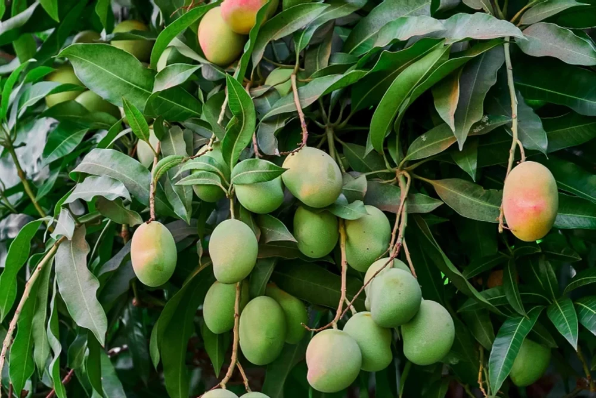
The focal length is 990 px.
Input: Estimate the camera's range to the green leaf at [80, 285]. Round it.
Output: Its depth is about 142 cm.
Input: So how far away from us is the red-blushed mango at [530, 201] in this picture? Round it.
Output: 123 cm.
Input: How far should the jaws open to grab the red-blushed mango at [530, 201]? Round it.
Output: It measures about 7 cm.
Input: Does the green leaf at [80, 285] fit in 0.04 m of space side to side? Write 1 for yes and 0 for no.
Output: 0
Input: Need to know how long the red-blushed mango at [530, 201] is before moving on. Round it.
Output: Somewhere around 10 cm.
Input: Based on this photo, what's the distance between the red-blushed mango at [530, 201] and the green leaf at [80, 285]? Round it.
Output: Approximately 64 cm.
